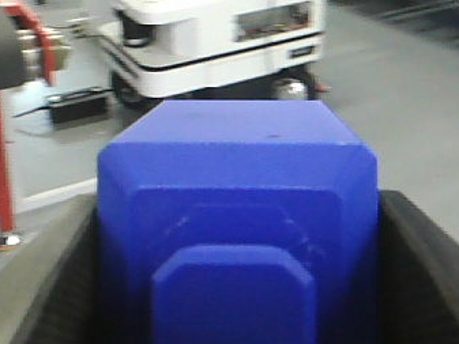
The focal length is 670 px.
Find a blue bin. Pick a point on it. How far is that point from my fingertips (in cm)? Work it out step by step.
Where the fingertips would meet: at (234, 242), depth ≈ 12.0 cm
Blue bin: at (239, 212), depth ≈ 9.9 cm
Ahead = object depth − fingertip depth = 9.9 − 12.0 = -2.1 cm
Right of the fingertips ≈ 0.1 cm
Down from the fingertips ≈ -1.0 cm
Total distance = √(ahead² + right² + down²) = √((-2.1)² + 0.1² + (-1.0)²) = 2.3 cm
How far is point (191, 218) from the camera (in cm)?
10.0
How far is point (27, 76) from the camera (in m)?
1.066
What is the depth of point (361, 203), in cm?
10.9
